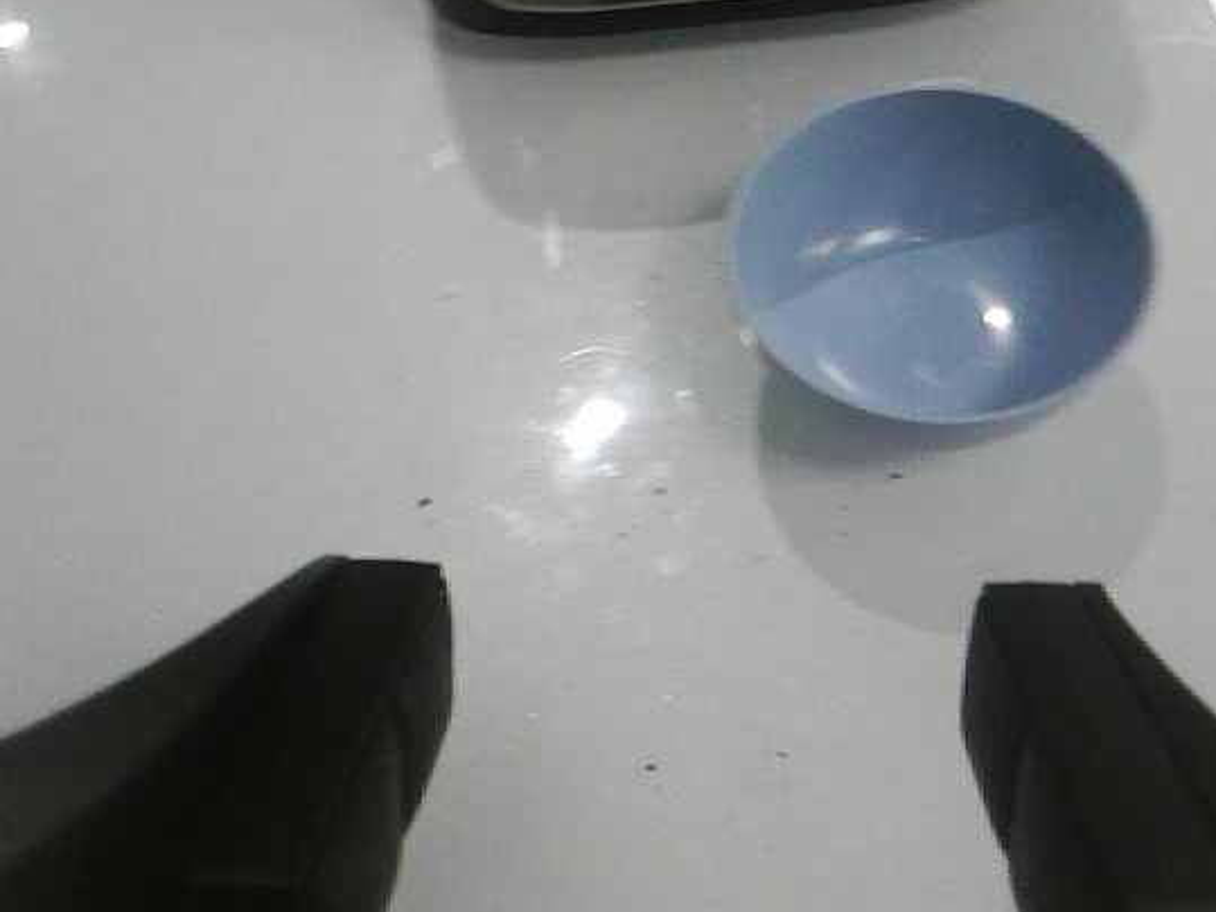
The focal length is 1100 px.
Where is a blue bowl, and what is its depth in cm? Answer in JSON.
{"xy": [941, 251], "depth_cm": 40.8}
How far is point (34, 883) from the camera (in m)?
0.063
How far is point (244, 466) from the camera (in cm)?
38.4
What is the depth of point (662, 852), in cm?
31.2
